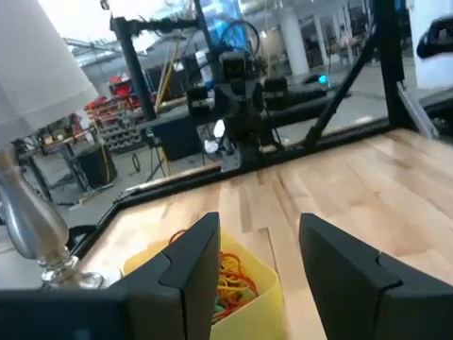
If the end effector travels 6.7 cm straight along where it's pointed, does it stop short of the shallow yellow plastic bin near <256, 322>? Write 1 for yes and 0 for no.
1

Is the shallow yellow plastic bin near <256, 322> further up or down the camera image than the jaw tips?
down

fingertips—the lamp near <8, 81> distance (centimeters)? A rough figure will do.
28 cm

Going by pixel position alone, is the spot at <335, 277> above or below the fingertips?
below

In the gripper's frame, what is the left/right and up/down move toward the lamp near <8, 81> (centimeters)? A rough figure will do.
21 cm to the left, 4 cm up

